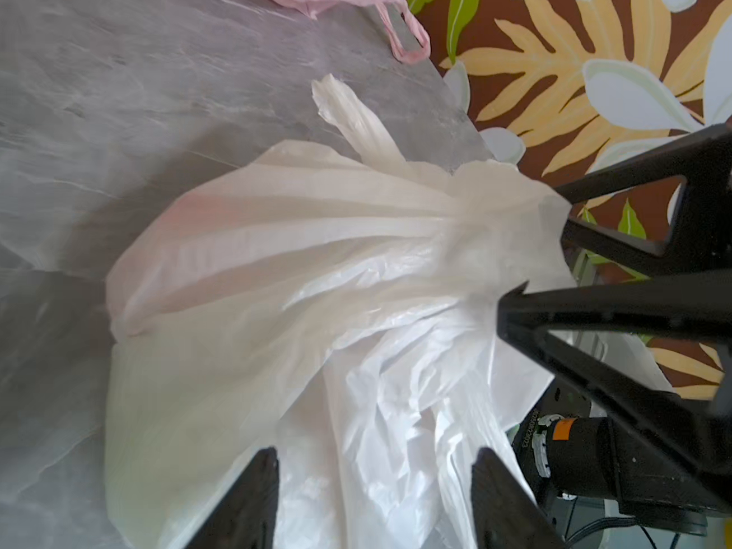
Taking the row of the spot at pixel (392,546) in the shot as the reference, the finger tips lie above it.
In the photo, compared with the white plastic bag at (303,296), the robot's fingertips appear lower.
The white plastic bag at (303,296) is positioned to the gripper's left.
